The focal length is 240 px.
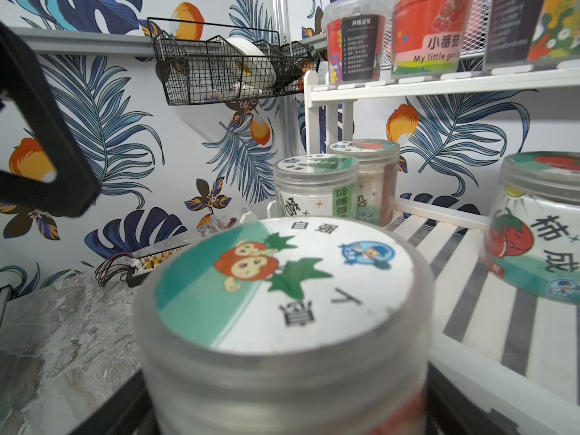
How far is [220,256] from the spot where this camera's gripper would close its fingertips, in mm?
46

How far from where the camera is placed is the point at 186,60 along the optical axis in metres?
0.519

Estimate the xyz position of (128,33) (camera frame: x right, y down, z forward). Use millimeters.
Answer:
(-331, -350, 490)

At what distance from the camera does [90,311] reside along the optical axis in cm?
39.4

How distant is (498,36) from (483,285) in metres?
0.174

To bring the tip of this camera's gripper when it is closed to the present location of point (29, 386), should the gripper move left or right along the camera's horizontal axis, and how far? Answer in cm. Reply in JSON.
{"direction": "left", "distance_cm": 30.9}

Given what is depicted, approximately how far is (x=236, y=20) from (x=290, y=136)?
31.8 centimetres

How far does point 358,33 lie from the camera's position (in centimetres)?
23.0

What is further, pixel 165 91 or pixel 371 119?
pixel 371 119

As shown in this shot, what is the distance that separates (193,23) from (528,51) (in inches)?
25.44

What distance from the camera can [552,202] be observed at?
6.52 inches

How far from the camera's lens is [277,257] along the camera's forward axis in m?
0.078

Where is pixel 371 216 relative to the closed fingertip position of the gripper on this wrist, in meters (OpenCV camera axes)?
(0.094, -0.050, 0.189)

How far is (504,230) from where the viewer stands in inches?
7.65

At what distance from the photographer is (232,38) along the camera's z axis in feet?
1.663

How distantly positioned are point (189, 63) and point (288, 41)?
1.020 feet

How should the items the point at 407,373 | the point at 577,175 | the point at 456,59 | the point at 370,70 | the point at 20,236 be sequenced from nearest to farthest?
1. the point at 407,373
2. the point at 577,175
3. the point at 456,59
4. the point at 370,70
5. the point at 20,236

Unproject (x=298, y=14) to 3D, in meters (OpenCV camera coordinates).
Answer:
(0.024, -0.507, 0.642)

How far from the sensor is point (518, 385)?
0.124 meters

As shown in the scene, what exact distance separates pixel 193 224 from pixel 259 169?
257 millimetres

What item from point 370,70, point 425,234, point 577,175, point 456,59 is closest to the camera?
point 577,175

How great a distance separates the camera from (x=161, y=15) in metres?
0.522

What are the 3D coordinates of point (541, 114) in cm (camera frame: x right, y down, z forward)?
(41.6, -15.9, 39.9)

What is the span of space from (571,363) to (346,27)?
0.283 m

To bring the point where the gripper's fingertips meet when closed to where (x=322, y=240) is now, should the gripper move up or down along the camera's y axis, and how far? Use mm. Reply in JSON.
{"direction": "up", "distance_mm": 41}

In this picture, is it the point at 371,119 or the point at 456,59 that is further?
the point at 371,119

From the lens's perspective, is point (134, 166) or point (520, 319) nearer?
point (520, 319)
